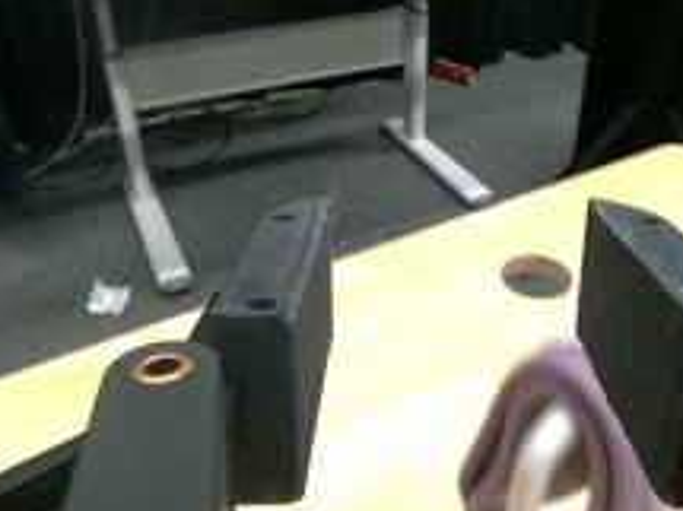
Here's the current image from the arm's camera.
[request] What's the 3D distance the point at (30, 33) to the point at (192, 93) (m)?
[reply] 0.463 m.
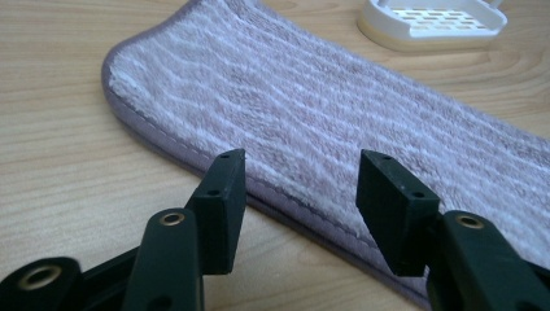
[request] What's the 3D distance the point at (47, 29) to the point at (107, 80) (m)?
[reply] 0.075 m.
